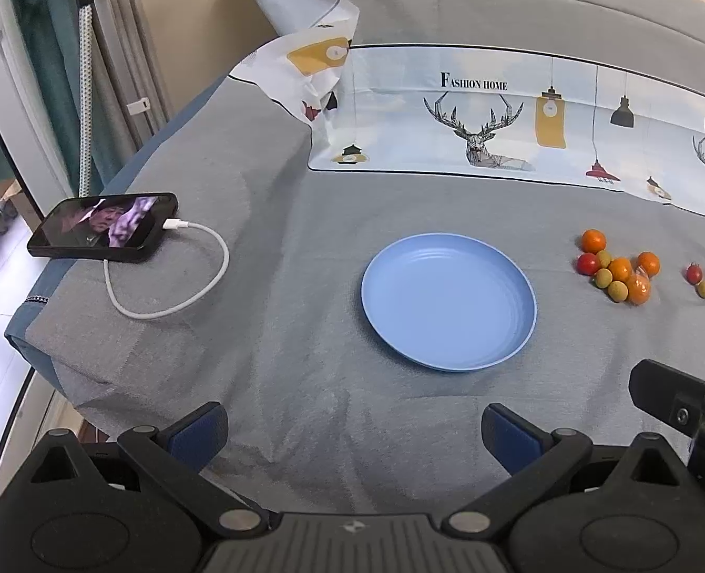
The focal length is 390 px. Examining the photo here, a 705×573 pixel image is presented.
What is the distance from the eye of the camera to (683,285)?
1.425ft

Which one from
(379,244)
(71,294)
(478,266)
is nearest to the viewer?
(71,294)

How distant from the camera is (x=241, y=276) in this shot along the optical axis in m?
0.391

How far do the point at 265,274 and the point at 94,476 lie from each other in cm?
39.6

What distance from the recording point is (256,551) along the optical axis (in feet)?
0.161

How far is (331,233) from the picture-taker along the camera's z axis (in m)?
0.533

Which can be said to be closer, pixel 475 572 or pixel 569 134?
pixel 475 572

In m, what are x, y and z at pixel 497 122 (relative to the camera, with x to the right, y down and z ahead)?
(0.278, -0.321, 0.675)

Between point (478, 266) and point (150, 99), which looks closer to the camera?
point (478, 266)

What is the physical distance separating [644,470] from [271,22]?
77.9cm

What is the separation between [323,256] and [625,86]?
68.7 centimetres

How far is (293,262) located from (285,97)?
27.2 centimetres

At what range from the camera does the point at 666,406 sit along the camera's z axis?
0.339 feet

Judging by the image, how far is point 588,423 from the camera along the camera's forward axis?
32.8 cm

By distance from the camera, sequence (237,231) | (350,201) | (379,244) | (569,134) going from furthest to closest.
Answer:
(569,134) > (350,201) > (379,244) > (237,231)

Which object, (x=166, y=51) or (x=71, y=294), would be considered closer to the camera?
(x=71, y=294)

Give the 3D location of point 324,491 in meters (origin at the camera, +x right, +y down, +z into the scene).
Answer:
(-0.026, 0.181, 0.312)

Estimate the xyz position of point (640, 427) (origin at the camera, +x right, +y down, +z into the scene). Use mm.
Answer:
(305, 144, 310)

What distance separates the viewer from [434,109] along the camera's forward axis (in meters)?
0.683

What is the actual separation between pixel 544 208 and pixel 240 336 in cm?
48.4

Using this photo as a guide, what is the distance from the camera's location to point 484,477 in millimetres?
308

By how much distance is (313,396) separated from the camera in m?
0.368

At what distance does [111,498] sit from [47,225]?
0.377 metres
